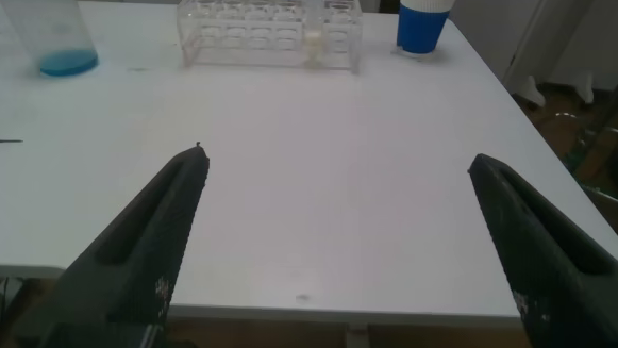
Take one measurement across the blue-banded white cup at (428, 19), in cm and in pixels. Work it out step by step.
Physical span ≈ 6.4 cm
Edge pixels: (399, 17), (445, 21)
Span in the image = √((445 - 399)² + (21 - 17)²) = 46 px
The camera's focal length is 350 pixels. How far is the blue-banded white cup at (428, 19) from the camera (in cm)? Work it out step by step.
Distance from the camera = focal length · physical span / span in the image = 350 · 6.4 / 46 = 48.7 cm
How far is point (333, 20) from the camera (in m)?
0.470
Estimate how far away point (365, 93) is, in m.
0.436
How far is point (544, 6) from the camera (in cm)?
135.4
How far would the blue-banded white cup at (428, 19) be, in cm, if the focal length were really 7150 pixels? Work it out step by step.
Distance from the camera = focal length · physical span / span in the image = 7150 · 6.4 / 46 = 994.8 cm
